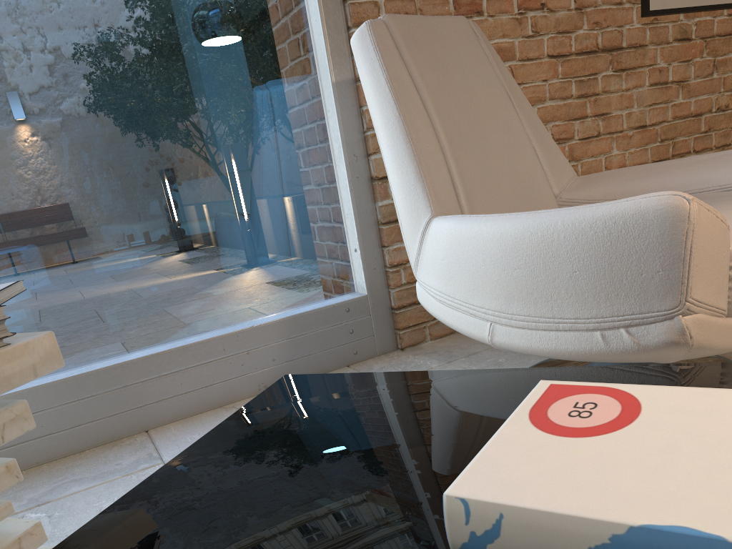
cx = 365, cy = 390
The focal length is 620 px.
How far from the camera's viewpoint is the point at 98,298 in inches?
71.6

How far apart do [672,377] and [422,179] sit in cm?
89

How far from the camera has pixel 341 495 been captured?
0.64 meters

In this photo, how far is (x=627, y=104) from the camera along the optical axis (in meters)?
2.45

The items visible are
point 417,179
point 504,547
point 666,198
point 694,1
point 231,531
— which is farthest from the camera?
point 694,1

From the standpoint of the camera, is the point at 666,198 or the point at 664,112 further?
the point at 664,112

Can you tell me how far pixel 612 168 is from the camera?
249 centimetres

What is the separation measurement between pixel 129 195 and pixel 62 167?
0.59ft

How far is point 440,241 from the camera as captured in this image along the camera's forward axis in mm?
1401

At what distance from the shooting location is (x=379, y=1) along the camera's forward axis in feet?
6.23

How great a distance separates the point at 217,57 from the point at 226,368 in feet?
3.00

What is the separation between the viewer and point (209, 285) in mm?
1960

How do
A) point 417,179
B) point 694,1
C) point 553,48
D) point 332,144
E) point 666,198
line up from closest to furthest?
1. point 666,198
2. point 417,179
3. point 332,144
4. point 553,48
5. point 694,1

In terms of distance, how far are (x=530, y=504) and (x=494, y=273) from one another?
833 millimetres

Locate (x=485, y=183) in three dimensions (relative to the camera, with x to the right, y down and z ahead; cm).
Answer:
(31, -54, 164)

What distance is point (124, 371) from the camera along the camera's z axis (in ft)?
6.04

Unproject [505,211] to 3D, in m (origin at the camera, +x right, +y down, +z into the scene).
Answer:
(0.38, -0.48, 1.68)

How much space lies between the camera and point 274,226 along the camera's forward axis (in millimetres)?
2010

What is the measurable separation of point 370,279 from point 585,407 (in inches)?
63.2

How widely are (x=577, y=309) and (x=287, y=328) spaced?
115cm

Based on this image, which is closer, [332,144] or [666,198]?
[666,198]

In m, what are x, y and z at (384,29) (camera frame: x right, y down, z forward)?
(0.05, -0.90, 1.55)

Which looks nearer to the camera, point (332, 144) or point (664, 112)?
point (332, 144)
